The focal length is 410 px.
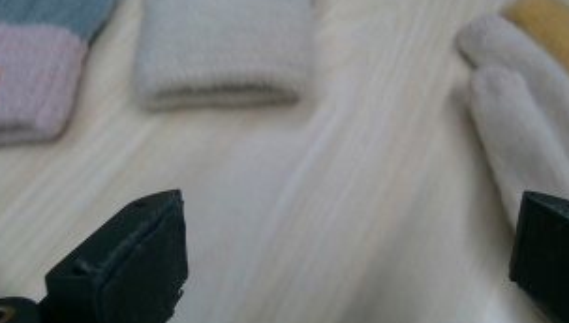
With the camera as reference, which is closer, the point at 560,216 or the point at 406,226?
the point at 560,216

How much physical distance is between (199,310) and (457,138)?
11.8cm

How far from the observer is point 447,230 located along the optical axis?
0.14 m

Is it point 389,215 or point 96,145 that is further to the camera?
point 96,145

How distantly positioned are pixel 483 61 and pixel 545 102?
35 millimetres

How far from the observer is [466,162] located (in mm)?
157

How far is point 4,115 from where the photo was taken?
0.522 feet

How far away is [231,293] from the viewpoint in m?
0.14

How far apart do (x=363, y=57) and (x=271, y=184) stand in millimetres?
75

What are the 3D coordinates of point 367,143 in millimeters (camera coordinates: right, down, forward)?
(33, -7, 163)

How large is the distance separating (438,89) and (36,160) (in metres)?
0.17

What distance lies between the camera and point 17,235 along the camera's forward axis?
0.496 ft

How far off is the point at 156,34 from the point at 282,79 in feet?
0.19

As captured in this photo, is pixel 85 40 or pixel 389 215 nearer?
pixel 389 215

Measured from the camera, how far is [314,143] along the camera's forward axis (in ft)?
0.54

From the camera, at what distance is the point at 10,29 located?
7.08 inches

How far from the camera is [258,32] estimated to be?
167mm

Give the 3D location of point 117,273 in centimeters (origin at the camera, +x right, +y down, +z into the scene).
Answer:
(-2.6, 1.7, 6.4)

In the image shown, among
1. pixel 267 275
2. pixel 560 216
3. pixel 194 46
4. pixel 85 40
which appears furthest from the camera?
pixel 85 40

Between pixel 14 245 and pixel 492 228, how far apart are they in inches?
6.82

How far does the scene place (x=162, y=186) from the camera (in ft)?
0.52

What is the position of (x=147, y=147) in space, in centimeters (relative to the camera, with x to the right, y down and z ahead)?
(-5.4, -0.5, 16.7)

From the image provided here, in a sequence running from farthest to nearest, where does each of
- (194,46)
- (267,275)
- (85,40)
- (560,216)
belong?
(85,40), (194,46), (267,275), (560,216)
